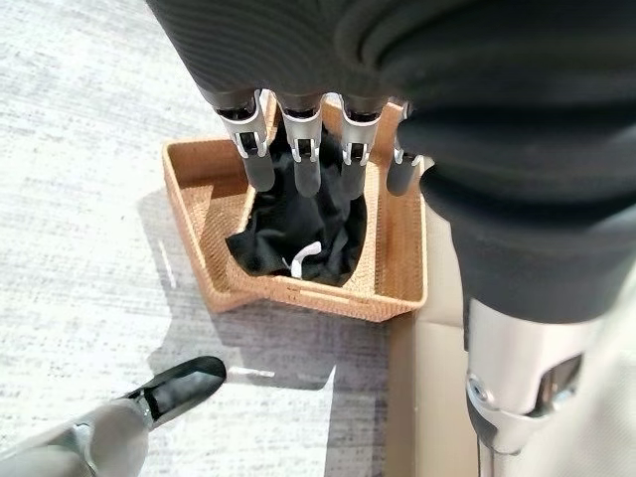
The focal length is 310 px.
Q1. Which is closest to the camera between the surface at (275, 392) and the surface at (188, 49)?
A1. the surface at (188, 49)

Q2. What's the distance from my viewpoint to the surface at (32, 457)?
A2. 0.224 meters

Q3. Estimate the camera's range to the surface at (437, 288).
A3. 0.479 meters

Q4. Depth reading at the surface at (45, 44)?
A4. 0.610 meters

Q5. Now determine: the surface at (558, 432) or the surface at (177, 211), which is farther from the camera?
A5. the surface at (177, 211)

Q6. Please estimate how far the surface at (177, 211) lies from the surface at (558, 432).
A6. 0.607 meters

